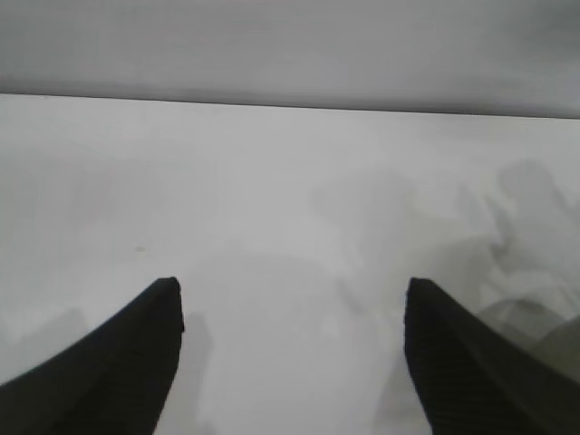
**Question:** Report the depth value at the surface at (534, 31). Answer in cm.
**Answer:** 42.4 cm

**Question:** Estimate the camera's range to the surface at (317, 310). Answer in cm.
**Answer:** 29.0 cm

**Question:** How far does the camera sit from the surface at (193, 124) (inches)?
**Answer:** 11.9 in

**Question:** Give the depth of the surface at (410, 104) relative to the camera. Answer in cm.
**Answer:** 46.9 cm

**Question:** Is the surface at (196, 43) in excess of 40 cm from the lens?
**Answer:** No

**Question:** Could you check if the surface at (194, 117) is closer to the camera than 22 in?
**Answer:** Yes

